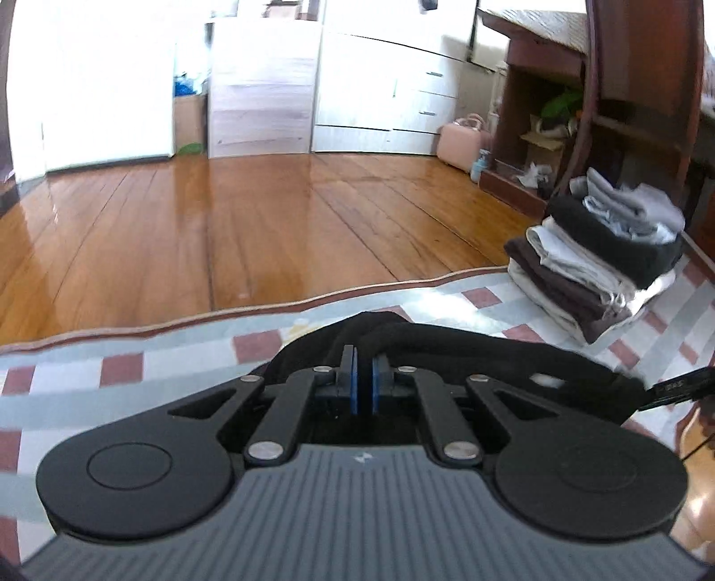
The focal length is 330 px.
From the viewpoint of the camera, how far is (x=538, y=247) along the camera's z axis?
59.4cm

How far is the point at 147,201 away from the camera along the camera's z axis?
760mm

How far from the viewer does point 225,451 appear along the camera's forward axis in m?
0.060

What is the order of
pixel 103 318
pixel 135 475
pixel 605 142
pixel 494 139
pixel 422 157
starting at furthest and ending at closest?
pixel 422 157 > pixel 494 139 > pixel 605 142 > pixel 103 318 > pixel 135 475

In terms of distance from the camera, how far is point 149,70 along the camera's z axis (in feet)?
2.744

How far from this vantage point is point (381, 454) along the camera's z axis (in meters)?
0.063

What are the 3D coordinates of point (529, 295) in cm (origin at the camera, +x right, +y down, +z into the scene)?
(34.2, 1.2, 63.5)

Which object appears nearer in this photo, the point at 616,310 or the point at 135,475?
the point at 135,475

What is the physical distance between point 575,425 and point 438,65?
1.601 meters

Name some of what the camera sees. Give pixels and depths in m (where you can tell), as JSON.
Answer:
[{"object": "dark wooden shelf", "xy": [549, 62], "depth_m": 0.798}, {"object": "wooden floor", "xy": [224, 224], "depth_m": 0.706}, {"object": "black garment", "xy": [469, 353]}]

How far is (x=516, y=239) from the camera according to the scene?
2.071 feet

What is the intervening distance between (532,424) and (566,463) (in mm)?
15

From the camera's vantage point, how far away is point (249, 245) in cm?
64.4

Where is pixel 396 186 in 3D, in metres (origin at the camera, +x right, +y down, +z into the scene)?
(0.102, -0.345, 1.069)

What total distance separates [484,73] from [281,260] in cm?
143.5

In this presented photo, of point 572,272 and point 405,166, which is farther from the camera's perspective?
point 405,166

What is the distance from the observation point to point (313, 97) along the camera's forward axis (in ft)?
3.737

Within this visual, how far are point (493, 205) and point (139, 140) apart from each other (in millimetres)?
1362
